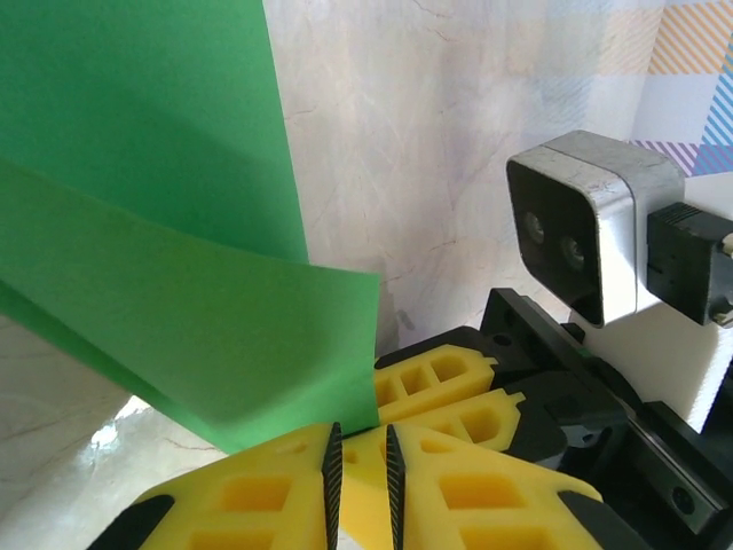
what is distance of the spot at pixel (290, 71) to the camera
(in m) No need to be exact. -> Around 0.10 m.
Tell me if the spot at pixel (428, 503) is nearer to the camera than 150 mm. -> Yep.
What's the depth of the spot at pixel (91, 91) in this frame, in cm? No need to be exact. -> Around 7 cm.
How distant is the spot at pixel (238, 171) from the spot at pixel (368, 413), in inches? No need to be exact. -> Around 3 in.
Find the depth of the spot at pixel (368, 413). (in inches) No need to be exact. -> Around 5 in.
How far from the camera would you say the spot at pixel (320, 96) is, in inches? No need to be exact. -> Around 4 in.
